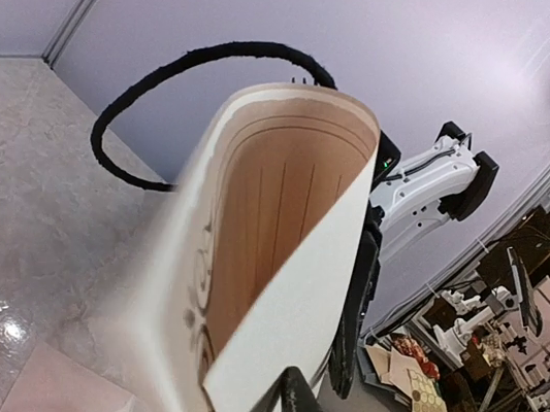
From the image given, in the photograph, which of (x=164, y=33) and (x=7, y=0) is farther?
(x=164, y=33)

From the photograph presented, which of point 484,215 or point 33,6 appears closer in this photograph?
point 33,6

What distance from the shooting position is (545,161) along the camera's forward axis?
0.667 metres

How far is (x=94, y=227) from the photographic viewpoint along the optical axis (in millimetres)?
460

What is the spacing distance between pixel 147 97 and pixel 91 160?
236 mm

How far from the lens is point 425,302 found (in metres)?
0.771

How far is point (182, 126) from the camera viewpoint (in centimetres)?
74.0

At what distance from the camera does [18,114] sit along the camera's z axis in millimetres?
477

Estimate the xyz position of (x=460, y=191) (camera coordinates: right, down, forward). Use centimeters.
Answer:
(24.3, -1.9, 43.6)

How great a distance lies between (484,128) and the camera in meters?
0.669

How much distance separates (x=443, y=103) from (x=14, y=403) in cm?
80.8

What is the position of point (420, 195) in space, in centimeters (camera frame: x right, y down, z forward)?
(16.5, -1.2, 39.1)

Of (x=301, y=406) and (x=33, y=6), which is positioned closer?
(x=301, y=406)

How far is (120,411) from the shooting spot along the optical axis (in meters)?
0.298

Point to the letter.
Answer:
(299, 308)

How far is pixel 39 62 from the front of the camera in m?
0.634

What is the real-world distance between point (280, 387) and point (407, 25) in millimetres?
726

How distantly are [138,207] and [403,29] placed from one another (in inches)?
23.56
